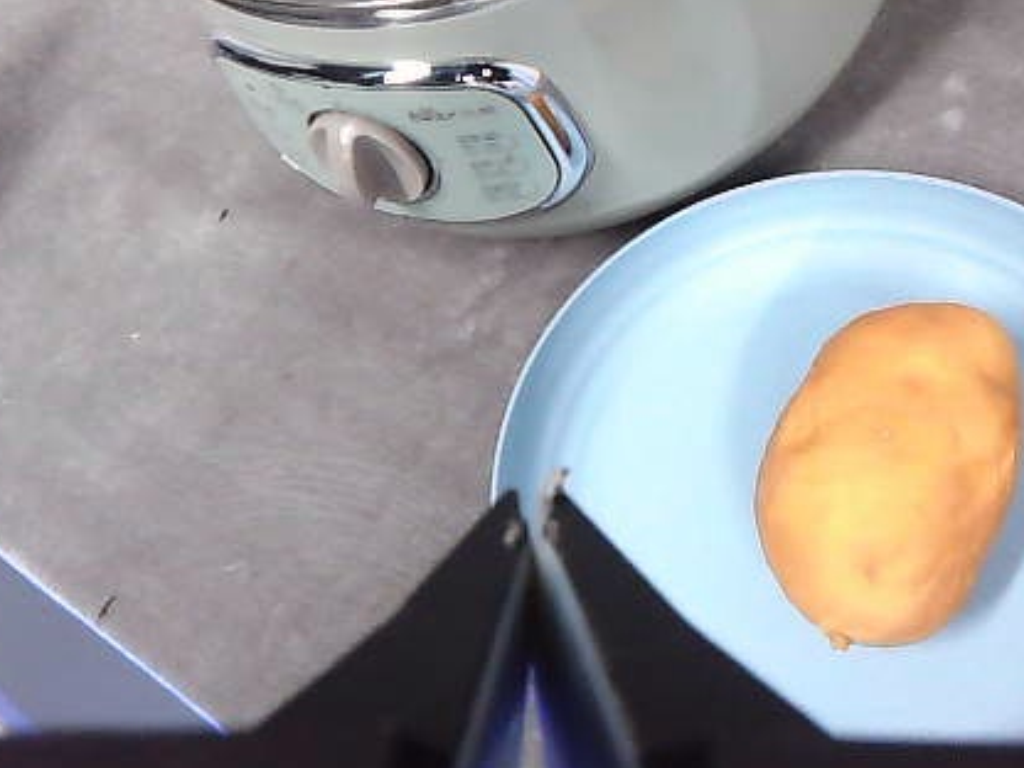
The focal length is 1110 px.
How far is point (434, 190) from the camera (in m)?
0.34
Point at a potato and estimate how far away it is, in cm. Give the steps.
Pixel: (889, 468)
Endpoints: (820, 629), (962, 306)
Span in the image = √((962 − 820)² + (629 − 306)²) = 353 px
Actual span ≈ 9.2 cm
Distance = focal length × actual span / span in the image = 1110 × 9.2 / 353 = 28.9 cm
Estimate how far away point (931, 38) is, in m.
0.39
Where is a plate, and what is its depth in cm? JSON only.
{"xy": [653, 387], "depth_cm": 36.0}
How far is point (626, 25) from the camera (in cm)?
29.4
